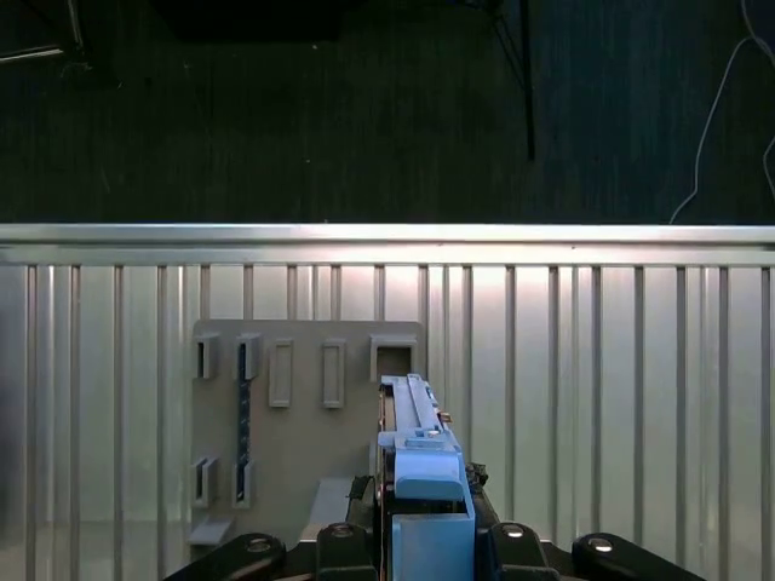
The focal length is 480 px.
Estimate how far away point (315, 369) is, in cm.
42.2
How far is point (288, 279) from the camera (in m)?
0.434
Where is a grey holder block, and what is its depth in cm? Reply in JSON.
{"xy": [334, 347], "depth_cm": 41.7}
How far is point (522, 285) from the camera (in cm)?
43.5
